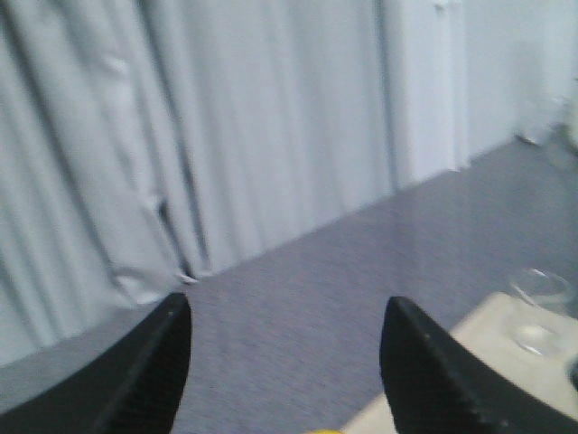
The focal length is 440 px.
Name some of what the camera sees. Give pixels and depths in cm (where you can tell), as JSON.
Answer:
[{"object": "beaker", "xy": [539, 312]}, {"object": "board", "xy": [506, 363], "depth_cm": 40.8}]

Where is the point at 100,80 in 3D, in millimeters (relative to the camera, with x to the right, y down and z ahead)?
(-214, -135, 509)

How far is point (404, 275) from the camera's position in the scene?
608mm

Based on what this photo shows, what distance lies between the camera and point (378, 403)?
37.2 cm

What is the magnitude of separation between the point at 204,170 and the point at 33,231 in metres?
0.215

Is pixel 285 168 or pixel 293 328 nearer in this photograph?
pixel 293 328

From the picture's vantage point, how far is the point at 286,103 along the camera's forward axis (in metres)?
0.705

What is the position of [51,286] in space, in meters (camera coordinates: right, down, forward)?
(-0.275, 0.101, 0.518)

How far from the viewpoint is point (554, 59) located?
1205 millimetres

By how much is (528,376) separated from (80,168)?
0.501m

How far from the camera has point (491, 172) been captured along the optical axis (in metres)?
0.986

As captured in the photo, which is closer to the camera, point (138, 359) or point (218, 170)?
point (138, 359)

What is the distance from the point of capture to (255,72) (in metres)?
0.680

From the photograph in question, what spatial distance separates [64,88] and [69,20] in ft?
0.251

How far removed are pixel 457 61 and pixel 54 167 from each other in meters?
0.816

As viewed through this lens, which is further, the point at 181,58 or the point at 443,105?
the point at 443,105

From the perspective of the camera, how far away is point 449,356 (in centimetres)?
8.5

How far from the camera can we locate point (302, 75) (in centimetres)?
69.4
